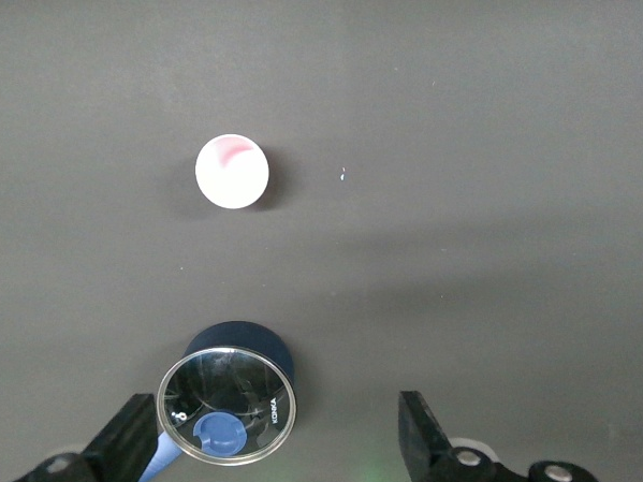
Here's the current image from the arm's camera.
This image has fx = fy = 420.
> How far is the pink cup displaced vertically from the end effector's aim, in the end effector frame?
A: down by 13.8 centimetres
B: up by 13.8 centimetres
B
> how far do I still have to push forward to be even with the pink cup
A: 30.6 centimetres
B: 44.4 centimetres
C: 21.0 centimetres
A
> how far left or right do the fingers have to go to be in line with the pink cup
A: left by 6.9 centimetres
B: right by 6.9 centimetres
A
